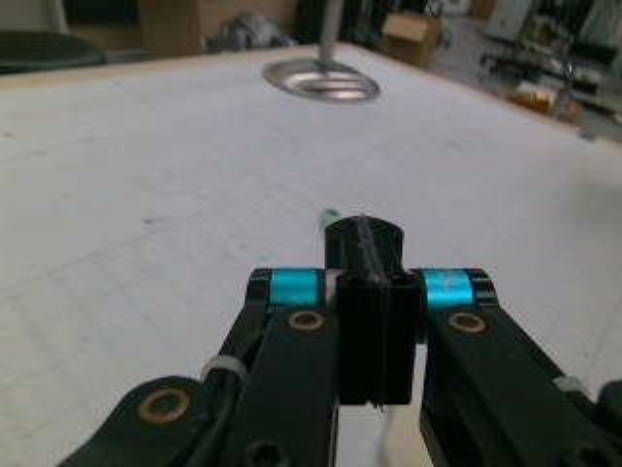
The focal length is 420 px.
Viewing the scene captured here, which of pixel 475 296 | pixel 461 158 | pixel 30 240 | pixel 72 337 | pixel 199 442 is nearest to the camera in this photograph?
pixel 199 442

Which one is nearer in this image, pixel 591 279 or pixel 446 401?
pixel 446 401

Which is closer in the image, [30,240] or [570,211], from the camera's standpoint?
[30,240]

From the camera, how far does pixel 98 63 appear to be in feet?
3.65

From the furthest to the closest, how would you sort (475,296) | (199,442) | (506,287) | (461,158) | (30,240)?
1. (461,158)
2. (506,287)
3. (30,240)
4. (475,296)
5. (199,442)

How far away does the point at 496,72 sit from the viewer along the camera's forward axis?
10.801 feet

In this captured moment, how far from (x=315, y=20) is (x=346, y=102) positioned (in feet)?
8.93

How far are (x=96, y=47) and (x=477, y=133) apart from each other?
1.11m

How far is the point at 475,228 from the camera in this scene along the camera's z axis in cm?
30.2

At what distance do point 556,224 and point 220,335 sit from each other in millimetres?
271

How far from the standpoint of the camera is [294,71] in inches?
20.13

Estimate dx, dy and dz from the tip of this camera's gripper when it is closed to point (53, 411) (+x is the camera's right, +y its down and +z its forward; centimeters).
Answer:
(-10.8, 6.0, 4.5)

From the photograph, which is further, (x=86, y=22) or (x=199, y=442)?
(x=86, y=22)

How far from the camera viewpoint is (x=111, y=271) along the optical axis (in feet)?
0.72

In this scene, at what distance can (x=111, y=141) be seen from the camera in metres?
0.33

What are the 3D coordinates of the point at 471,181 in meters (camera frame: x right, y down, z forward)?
(0.139, -0.045, 0.361)

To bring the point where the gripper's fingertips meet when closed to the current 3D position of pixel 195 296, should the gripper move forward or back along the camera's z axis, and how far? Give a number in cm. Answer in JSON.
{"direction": "forward", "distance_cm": 10.1}

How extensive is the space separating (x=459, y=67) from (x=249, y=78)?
329.4 centimetres

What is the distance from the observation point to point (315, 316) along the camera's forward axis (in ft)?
0.23

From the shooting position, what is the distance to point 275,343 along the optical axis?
0.207 ft

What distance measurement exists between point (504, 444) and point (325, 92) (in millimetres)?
468

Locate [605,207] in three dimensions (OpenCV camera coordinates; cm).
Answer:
(25.8, -2.3, 36.1)

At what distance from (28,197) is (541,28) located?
13.691ft

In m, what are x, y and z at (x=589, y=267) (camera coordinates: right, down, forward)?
(0.191, 0.023, 0.283)

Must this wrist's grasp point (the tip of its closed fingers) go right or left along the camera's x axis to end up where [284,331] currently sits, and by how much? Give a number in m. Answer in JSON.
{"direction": "left", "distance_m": 0.016}

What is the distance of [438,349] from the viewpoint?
0.07m

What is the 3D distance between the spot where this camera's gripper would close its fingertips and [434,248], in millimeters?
177
